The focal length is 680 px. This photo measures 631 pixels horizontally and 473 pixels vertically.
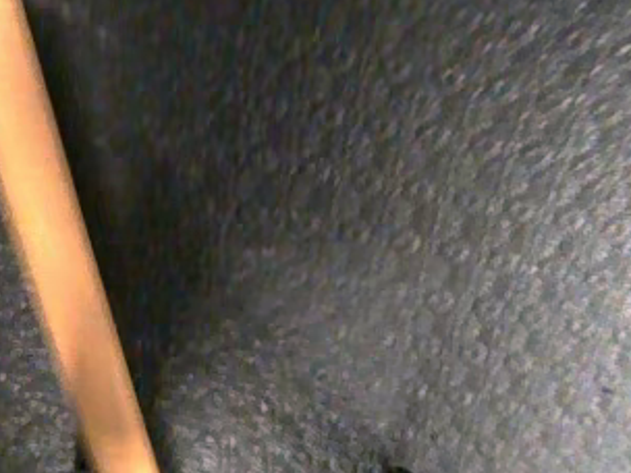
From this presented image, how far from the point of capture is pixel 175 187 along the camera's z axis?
0.081 meters

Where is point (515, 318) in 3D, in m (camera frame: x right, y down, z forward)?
(0.026, 0.011, 0.092)

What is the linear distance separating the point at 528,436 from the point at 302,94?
0.188 ft

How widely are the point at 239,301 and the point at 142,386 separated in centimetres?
1.8

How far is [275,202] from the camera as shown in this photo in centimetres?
8.3

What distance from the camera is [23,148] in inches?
2.83

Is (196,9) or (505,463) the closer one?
(196,9)

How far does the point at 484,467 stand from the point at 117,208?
0.207 ft

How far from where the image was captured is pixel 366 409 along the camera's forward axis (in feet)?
0.306

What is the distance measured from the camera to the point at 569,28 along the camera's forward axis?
0.267 feet

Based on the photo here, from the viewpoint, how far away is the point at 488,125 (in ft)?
0.274

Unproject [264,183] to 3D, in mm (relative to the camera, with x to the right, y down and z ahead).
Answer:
(-6, -6, 83)

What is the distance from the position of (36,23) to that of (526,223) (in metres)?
0.063

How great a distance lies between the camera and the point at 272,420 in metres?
0.092

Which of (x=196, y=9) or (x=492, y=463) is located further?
(x=492, y=463)

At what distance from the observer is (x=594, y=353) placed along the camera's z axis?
0.310 ft

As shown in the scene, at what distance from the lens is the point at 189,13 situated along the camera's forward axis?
0.076 m

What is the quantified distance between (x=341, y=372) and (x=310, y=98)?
0.119ft

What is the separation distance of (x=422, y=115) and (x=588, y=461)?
0.056 m

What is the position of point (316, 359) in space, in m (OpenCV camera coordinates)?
(0.000, 0.017, 0.090)
